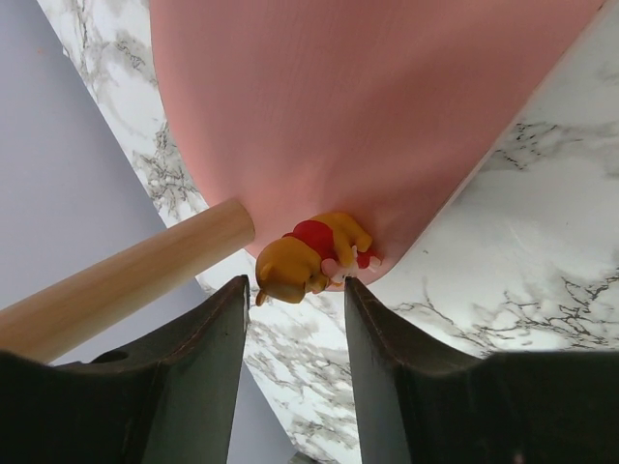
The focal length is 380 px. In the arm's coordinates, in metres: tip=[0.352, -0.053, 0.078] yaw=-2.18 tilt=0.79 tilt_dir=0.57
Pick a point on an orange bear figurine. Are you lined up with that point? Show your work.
Orange bear figurine: pixel (327, 246)
Going straight down, the gripper lands at: (295, 284)
Offset right in the picture ≈ 0.004 m
Offset up in the picture ≈ 0.012 m
Picture right, in the arm's axes = (cos(yaw), sin(yaw)) = (cos(-2.18), sin(-2.18)) = (-0.572, -0.820)
Picture up, in the arm's axes = (-sin(yaw), cos(yaw)) = (0.820, -0.572)
Move = offset right × picture right + offset up × picture up = 0.004 × (-0.572, -0.820) + 0.012 × (0.820, -0.572) = (0.008, -0.010) m
New position = tip + move = (0.352, -0.053) + (0.008, -0.010) = (0.360, -0.063) m
Distance to move = √(0.008² + (-0.010)²) = 0.013 m
Lined up (within 0.02 m)? 0.013 < 0.02, so yes
